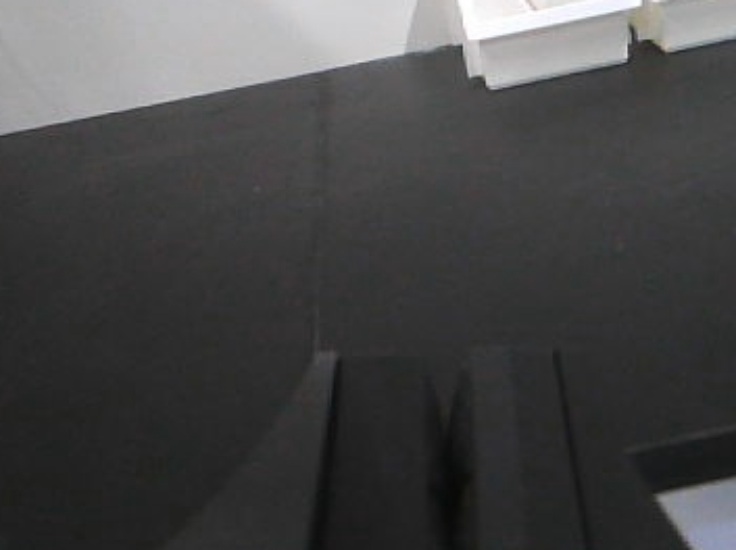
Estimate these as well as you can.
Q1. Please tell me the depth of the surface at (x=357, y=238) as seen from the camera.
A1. around 68.1 cm

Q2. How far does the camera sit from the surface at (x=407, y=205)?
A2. around 71.4 cm

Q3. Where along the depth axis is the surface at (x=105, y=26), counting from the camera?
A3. around 108.9 cm

